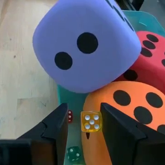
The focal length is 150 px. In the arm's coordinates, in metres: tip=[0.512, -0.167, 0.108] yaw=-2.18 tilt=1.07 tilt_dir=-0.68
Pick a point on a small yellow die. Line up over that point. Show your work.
Small yellow die: pixel (91, 122)
Spot straight below the gripper: (83, 109)
Error right in the image ~ 0.004 m
Error up in the image ~ -0.011 m
Image right, in the arm's axes = (cos(yaw), sin(yaw)) = (cos(-2.18), sin(-2.18)) = (-0.572, -0.820)
Image up, in the arm's axes = (-sin(yaw), cos(yaw)) = (0.820, -0.572)
Move = error right * image right + error up * image up = 0.004 * (-0.572, -0.820) + (-0.011) * (0.820, -0.572) = (-0.011, 0.003) m
New position = tip + move = (0.512, -0.167) + (-0.011, 0.003) = (0.501, -0.164) m
Distance to move = sqrt((-0.011)**2 + 0.003**2) = 0.011 m
Lined up to begin with (within 0.02 m)? 0.011 < 0.02, so yes
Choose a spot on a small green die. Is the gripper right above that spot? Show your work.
Small green die: pixel (73, 154)
Spot straight below the gripper: (83, 109)
Error right in the image ~ 0.006 m (as if seen from straight overhead; perspective puts the point's pixel left of the landing spot)
Error up in the image ~ -0.005 m
Image right, in the arm's axes = (cos(yaw), sin(yaw)) = (cos(-2.18), sin(-2.18)) = (-0.572, -0.820)
Image up, in the arm's axes = (-sin(yaw), cos(yaw)) = (0.820, -0.572)
Move = error right * image right + error up * image up = 0.006 * (-0.572, -0.820) + (-0.005) * (0.820, -0.572) = (-0.008, -0.002) m
New position = tip + move = (0.512, -0.167) + (-0.008, -0.002) = (0.504, -0.169) m
Distance to move = sqrt((-0.008)**2 + (-0.002)**2) = 0.008 m
Lined up (within 0.02 m)? 0.008 < 0.02, so yes
